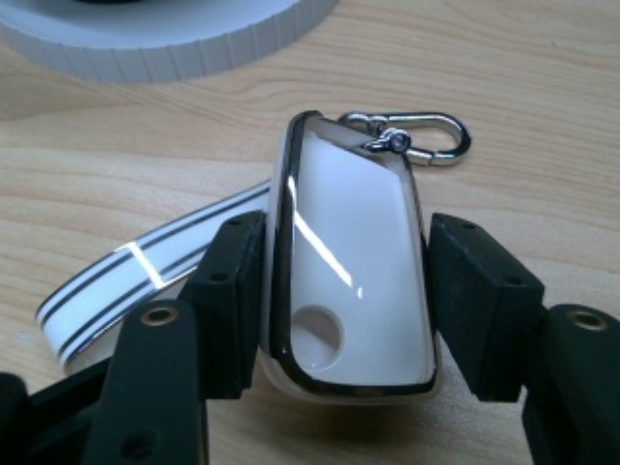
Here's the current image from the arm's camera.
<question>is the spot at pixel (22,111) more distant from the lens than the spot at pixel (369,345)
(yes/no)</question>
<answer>yes</answer>
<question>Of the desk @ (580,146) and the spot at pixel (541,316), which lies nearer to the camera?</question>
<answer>It looks like the spot at pixel (541,316) is nearer.</answer>
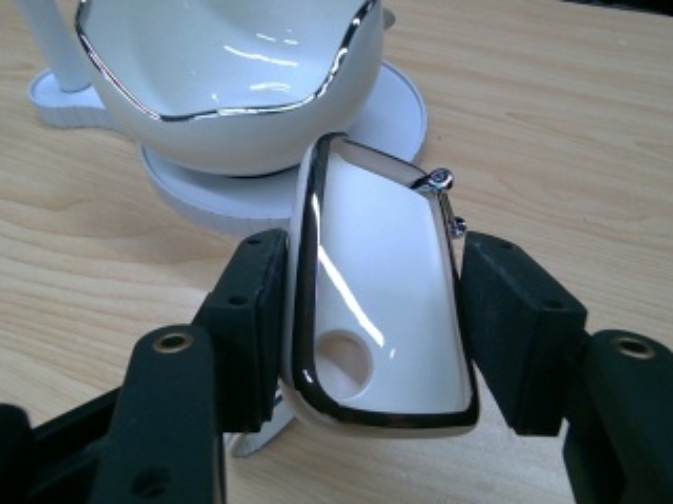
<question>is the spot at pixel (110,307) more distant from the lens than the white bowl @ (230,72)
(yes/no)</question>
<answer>no</answer>
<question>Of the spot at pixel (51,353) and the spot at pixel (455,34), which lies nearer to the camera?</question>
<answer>It looks like the spot at pixel (51,353) is nearer.</answer>
